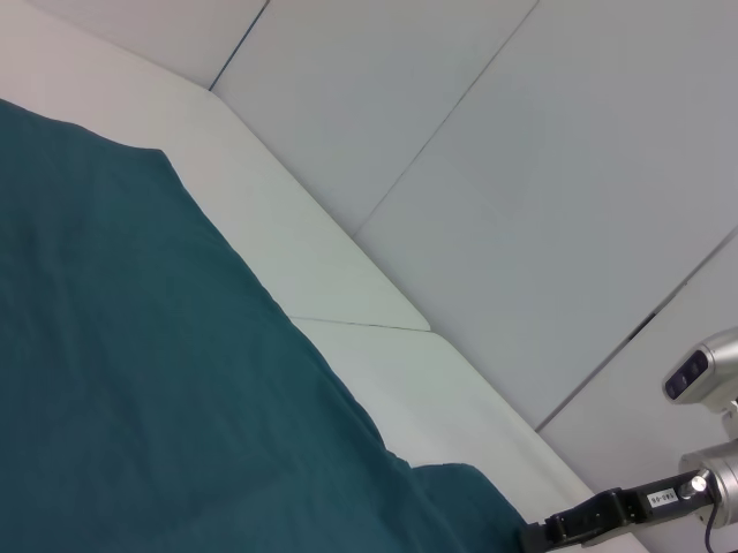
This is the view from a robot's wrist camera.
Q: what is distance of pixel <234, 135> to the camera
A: ~105.8 cm.
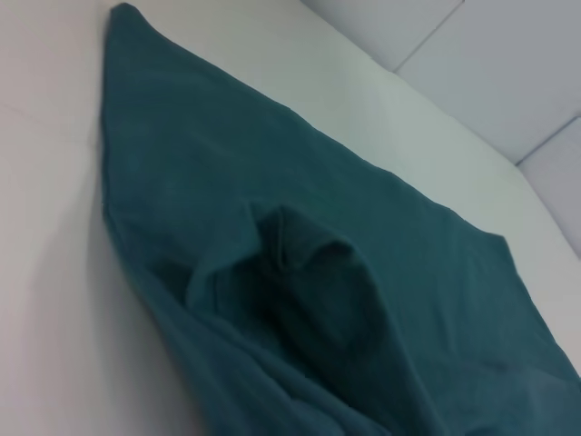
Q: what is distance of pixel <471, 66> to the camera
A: ~96.7 cm.
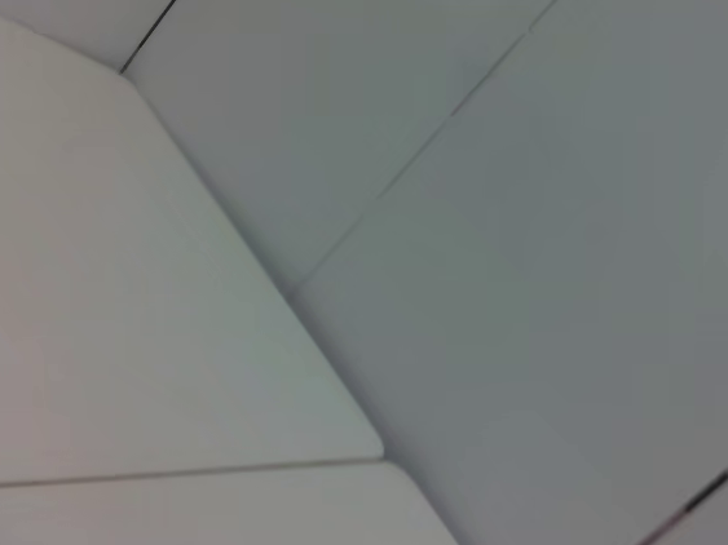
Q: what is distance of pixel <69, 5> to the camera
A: ~86.7 cm.
